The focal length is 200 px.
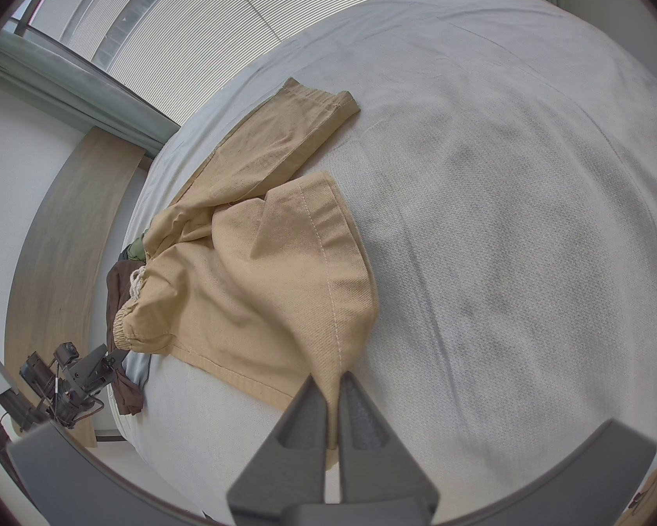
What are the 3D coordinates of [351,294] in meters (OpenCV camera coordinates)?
(0.011, 0.015, 0.098)

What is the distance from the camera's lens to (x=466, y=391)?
0.308 feet

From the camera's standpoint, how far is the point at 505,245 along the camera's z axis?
0.103m

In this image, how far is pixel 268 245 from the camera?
135 mm

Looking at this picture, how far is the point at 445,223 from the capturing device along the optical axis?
0.419 ft

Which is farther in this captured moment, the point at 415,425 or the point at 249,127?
the point at 249,127

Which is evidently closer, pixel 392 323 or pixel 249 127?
pixel 392 323

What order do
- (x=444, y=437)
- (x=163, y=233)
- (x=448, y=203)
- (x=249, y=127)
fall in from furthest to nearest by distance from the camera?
(x=249, y=127) > (x=163, y=233) > (x=448, y=203) > (x=444, y=437)

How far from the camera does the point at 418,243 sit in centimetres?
13.4

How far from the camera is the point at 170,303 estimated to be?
0.233m

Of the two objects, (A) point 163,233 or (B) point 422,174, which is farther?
(A) point 163,233

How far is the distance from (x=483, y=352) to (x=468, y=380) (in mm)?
19

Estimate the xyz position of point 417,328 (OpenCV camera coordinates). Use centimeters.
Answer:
(5.7, 4.2, 12.0)

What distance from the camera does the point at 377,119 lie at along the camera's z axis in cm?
17.9

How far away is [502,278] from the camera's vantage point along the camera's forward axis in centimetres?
10.0

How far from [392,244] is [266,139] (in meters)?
0.250

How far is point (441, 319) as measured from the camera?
0.375 ft

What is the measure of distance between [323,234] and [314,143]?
0.136 metres

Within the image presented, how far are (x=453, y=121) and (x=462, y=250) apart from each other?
0.390ft

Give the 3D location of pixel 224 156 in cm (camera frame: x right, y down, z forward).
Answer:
(-19.0, -19.4, 31.9)

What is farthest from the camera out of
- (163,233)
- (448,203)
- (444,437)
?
(163,233)

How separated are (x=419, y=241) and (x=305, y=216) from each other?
80 millimetres

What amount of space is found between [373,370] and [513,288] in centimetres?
10.4
